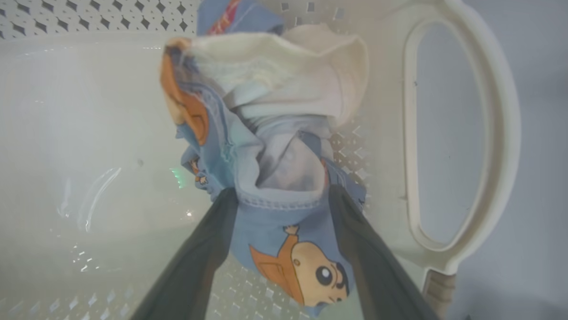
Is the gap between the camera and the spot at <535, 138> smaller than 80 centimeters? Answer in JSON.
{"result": true}
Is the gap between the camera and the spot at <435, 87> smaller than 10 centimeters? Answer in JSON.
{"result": false}
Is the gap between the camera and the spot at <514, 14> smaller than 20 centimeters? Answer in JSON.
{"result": false}
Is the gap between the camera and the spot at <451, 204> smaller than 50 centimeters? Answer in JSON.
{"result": true}
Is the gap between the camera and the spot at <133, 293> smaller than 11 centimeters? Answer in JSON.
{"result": false}
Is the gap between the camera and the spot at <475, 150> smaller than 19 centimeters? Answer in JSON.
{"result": false}
